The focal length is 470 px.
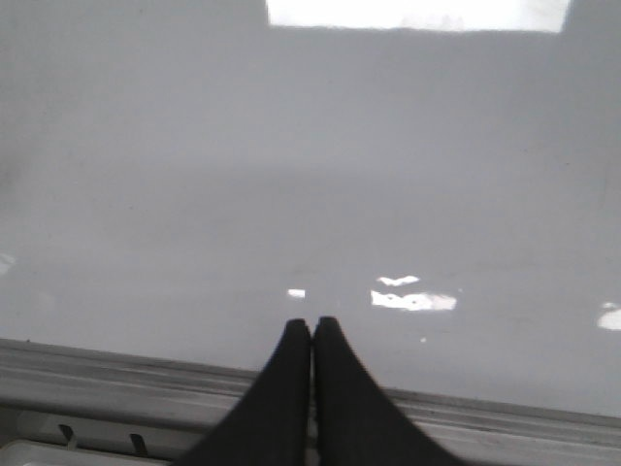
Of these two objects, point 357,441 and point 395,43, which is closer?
point 357,441

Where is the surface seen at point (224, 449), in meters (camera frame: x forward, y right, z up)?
(0.065, -0.012, -0.031)

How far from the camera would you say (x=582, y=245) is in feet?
0.529

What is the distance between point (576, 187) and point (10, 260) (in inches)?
7.76

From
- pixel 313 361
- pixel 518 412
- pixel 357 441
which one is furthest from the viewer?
pixel 518 412

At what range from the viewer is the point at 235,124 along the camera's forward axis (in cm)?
16.8

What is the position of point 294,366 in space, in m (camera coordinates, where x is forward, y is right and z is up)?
(0.091, -0.004, -0.027)

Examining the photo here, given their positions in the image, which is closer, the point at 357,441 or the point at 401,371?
the point at 357,441

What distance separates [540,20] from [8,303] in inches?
8.19

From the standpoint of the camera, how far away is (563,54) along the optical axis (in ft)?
0.533

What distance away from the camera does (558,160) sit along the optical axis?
0.162m

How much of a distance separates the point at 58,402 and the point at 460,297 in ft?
0.458

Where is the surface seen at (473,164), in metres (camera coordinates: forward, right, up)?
(0.163, 0.054, 0.020)

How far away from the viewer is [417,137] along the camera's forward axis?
0.164 metres

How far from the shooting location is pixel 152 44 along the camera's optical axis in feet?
0.559

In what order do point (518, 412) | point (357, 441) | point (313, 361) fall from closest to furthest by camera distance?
point (357, 441), point (313, 361), point (518, 412)

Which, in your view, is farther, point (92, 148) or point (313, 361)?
point (92, 148)

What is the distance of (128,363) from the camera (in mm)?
163

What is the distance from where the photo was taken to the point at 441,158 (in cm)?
16.4

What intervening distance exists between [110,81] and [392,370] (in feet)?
0.464

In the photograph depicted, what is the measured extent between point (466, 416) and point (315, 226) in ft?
0.263

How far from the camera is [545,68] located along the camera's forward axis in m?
0.163

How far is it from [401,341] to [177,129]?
107mm
